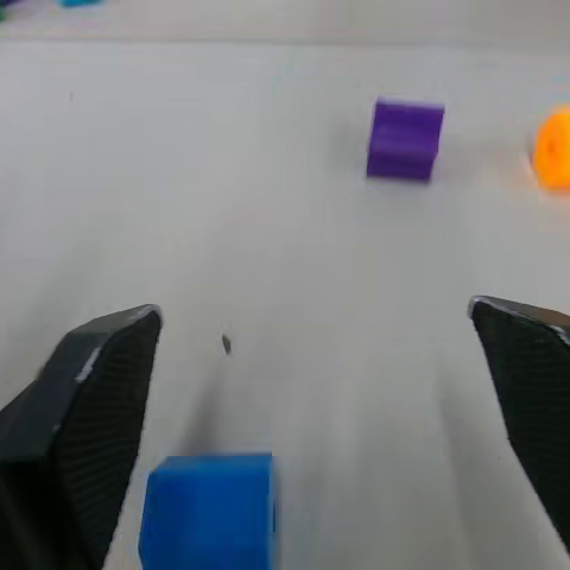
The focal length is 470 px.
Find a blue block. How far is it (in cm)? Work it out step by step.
Pixel: (209, 517)
Edge pixels: (143, 511), (277, 511)
Size in pixels = 277 - 143 = 134 px
Actual size ~ 3.1 cm
Depth = focal length * actual size / size in pixels = 470 * 3.1 / 134 = 10.9 cm
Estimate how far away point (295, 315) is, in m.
0.162
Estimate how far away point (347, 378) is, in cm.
14.4
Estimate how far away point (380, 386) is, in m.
0.141
